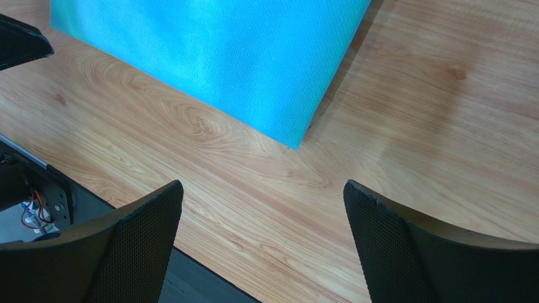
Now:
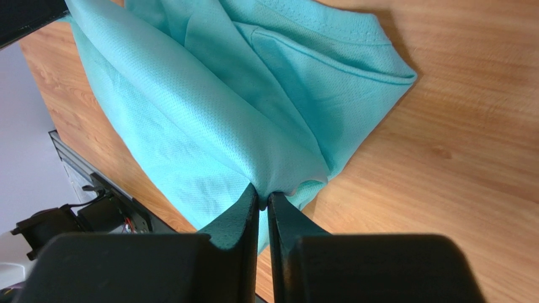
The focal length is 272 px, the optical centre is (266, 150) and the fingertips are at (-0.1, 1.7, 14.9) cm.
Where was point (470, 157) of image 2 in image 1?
[485, 76]
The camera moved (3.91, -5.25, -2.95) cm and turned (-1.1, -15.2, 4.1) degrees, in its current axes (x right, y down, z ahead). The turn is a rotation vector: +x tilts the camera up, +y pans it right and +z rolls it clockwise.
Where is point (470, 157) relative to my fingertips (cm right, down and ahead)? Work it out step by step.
Match in image 1: (485, 76)
Lens distortion: small
Corrected for the turn = (485, 76) rotated by (1.1, 15.2, -4.1) degrees = (634, 22)
Disparity in x = 634 - 470 = 164 px
Pixels from centre = 634 - 266 = 368 px
Depth = (focal length · move right - pixels from centre · move ahead) / disparity = (272 · 3.91 - 368 · (-2.95)) / 164 = (1063.52 - (-1085.6)) / 164 = 2149.12 / 164 = 13.1 cm
Right of the camera ≈ 10.0 cm
Down from the camera ≈ 0.3 cm
Offset = (right, down, depth) - fingertips = (10.0, 0.3, 13.1) - (-0.1, 1.7, 14.9) = (10.1, -1.4, -1.8) cm
Between the fingers? no
